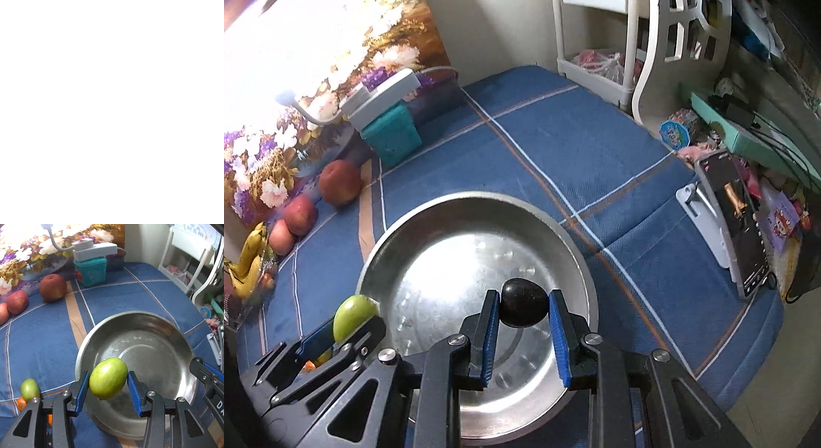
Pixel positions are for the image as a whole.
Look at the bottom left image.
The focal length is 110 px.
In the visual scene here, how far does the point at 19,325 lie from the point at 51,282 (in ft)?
0.474

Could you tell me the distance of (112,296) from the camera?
0.863 ft

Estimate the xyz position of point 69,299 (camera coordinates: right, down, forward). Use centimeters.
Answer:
(-10.8, -9.5, 24.7)

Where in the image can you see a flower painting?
[18, 254]

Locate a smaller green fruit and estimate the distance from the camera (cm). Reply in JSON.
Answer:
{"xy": [30, 389], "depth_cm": 11.5}

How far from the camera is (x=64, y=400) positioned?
6.2 cm

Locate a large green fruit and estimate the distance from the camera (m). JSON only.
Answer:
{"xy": [108, 378], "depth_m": 0.098}

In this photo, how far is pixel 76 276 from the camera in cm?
30.4

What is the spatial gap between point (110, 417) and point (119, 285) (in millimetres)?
325

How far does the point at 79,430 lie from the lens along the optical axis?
11.9cm

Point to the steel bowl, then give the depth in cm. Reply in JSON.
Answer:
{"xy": [139, 331], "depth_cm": 21.6}

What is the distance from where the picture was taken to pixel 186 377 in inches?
6.59

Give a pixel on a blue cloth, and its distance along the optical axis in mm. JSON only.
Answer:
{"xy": [40, 336], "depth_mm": 194}

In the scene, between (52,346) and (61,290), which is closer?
(52,346)

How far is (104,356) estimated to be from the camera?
187 millimetres

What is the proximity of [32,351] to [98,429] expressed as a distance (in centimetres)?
20.1

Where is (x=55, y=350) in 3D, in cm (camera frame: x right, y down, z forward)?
(-10.8, 2.6, 18.3)

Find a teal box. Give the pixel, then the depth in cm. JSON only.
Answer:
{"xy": [90, 270], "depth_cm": 23.5}

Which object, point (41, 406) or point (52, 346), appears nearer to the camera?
point (41, 406)

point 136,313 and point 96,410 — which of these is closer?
point 96,410

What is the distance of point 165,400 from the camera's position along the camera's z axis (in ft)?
0.226

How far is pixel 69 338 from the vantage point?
0.195 metres

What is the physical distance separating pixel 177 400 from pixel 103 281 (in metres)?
0.328
